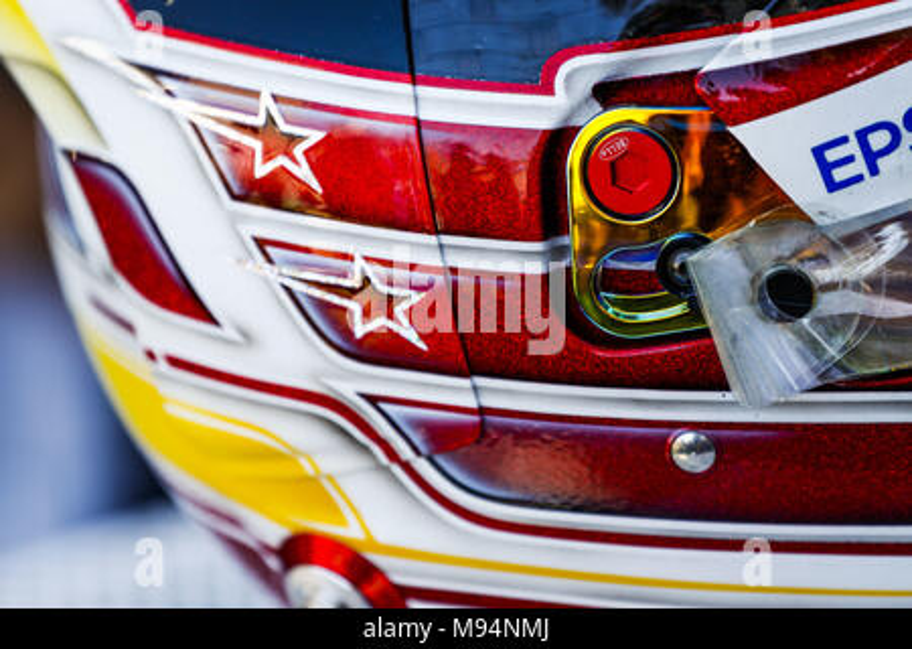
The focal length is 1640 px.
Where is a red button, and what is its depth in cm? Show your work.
Pixel: (631, 175)
Edges: (602, 138), (661, 209)
Size in the image = sqrt((661 - 602)^2 + (209 - 138)^2) = 92 px
Physical size ≈ 2.1 cm
Distance from the camera = focal length * physical size / size in the image = 1640 * 2.1 / 92 = 37.4 cm
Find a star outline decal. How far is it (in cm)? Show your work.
Pixel: (351, 305)
Edges: (242, 262), (426, 345)
Size in the image = sqrt((426 - 242)^2 + (345 - 262)^2) = 202 px
Physical size ≈ 4.7 cm
Distance from the camera = focal length * physical size / size in the image = 1640 * 4.7 / 202 = 38.2 cm
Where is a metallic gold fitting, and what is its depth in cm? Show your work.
Pixel: (653, 211)
Edges: (606, 331), (696, 108)
Size in the image = sqrt((696 - 606)^2 + (331 - 108)^2) = 240 px
Physical size ≈ 5.4 cm
Distance from the camera = focal length * physical size / size in the image = 1640 * 5.4 / 240 = 36.9 cm
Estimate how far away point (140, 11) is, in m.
0.374
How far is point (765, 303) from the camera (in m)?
0.368
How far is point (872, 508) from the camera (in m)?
0.386
